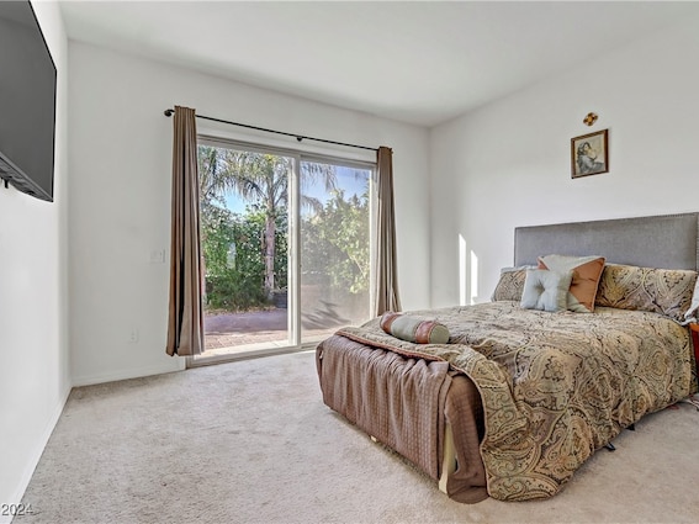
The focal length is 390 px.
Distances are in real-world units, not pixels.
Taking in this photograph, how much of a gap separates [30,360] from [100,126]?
82.7 inches

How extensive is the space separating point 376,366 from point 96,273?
2510mm

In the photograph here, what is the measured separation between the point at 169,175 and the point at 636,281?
384 cm

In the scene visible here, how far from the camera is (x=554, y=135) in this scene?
3588mm

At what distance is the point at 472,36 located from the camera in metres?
2.92

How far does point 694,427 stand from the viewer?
2138 millimetres

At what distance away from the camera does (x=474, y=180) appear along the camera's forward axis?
447 centimetres

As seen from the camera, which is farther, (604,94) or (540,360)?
(604,94)

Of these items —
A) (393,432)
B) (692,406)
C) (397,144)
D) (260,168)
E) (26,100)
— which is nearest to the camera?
(26,100)

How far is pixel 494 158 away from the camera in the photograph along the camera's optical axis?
4200 millimetres

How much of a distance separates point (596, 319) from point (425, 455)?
4.83 ft

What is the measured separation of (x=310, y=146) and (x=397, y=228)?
148 centimetres

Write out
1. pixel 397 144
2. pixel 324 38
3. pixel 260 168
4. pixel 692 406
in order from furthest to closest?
pixel 397 144 → pixel 260 168 → pixel 324 38 → pixel 692 406

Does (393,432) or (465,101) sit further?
(465,101)

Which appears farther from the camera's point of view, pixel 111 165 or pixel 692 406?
pixel 111 165

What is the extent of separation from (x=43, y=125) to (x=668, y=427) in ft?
11.6

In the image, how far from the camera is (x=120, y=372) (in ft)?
10.5

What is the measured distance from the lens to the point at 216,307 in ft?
12.0

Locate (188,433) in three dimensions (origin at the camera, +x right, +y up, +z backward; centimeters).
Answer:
(-92, -98, -223)

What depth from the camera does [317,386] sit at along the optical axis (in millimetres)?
2969

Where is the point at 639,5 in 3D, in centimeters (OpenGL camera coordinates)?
(195, 172, -256)

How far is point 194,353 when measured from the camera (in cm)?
330

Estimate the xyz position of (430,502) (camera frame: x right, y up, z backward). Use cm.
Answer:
(33, -96, -154)
